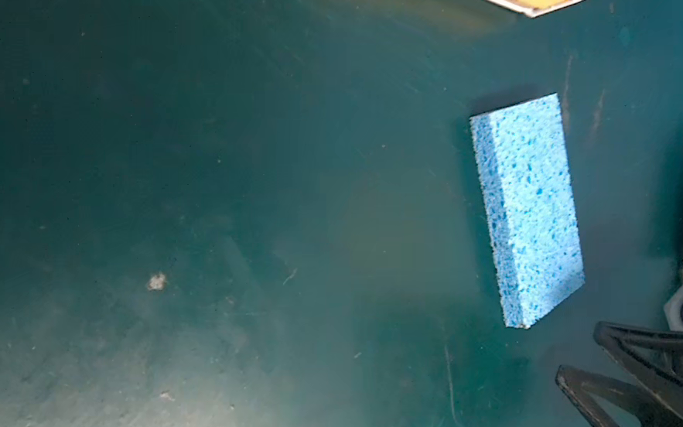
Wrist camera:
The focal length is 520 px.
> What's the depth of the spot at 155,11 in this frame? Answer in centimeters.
17.8
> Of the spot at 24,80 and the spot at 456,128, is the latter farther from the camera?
yes
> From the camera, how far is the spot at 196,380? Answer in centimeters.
19.2
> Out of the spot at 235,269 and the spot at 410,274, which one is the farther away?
spot at 410,274
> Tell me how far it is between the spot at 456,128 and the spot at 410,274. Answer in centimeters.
8.1
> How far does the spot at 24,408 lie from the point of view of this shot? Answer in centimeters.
15.6
